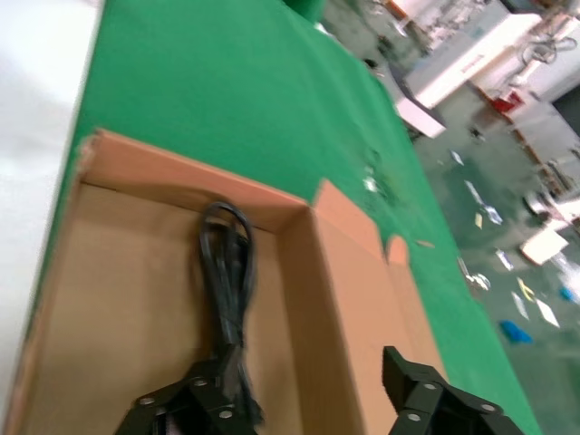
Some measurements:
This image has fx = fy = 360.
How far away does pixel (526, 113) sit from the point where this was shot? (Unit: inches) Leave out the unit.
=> 255.6
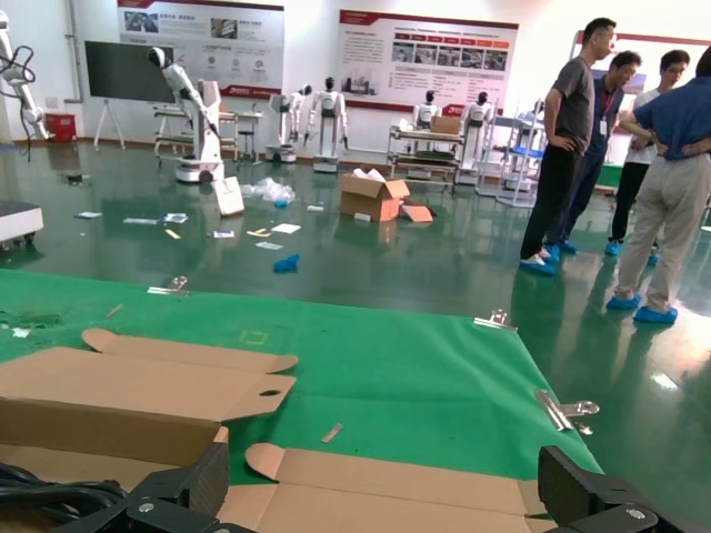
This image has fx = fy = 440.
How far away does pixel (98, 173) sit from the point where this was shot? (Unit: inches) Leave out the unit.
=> 200.5
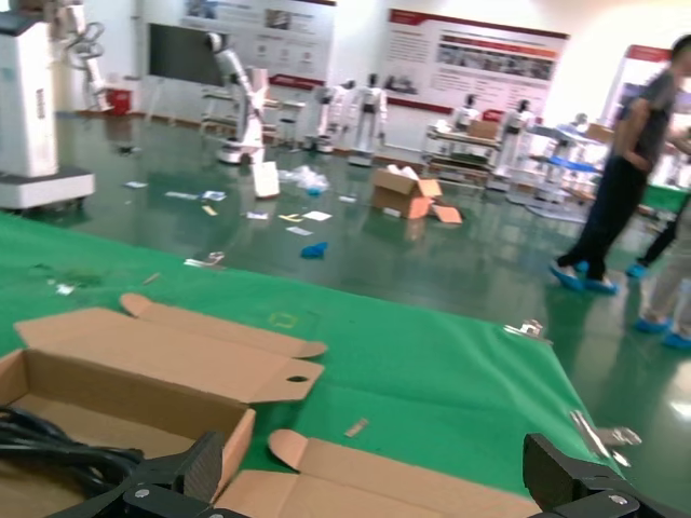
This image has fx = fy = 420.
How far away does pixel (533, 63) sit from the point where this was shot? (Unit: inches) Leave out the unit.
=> 215.3
